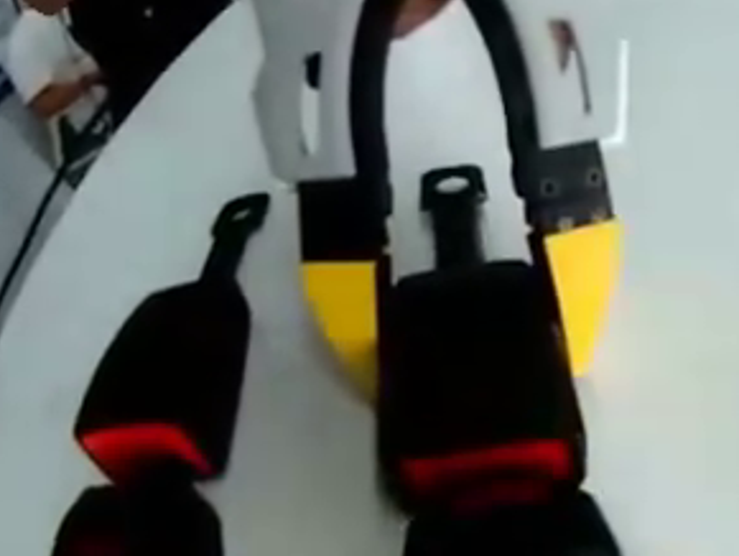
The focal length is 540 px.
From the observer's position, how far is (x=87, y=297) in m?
0.259

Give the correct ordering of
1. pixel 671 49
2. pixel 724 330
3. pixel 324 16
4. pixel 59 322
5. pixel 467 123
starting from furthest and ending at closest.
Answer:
pixel 671 49 → pixel 467 123 → pixel 59 322 → pixel 724 330 → pixel 324 16

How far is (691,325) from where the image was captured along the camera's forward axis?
0.158 m

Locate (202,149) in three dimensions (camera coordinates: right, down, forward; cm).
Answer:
(-11.7, -8.9, 35.2)

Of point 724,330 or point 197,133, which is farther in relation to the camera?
point 197,133

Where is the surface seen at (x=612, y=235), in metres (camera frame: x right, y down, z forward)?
(0.064, -0.012, 0.132)

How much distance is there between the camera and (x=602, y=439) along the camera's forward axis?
0.137 m

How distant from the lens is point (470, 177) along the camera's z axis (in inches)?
9.41

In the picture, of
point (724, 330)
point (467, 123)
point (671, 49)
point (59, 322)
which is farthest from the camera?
point (671, 49)

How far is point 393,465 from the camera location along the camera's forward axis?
0.120 m

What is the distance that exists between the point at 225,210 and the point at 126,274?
0.062 m

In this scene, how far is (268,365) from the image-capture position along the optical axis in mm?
190

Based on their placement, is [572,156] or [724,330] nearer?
[572,156]

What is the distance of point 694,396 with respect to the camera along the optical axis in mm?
139

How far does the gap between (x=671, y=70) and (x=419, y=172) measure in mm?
211

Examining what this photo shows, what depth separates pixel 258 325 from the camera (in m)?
0.207

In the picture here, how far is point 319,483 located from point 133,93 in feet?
3.755

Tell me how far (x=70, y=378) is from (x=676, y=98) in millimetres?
364

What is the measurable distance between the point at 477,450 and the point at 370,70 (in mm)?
100

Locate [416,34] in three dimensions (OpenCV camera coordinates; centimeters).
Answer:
(3.1, -21.6, 44.4)

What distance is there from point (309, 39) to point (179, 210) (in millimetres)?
189

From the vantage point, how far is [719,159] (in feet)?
0.744

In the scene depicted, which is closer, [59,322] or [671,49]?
[59,322]
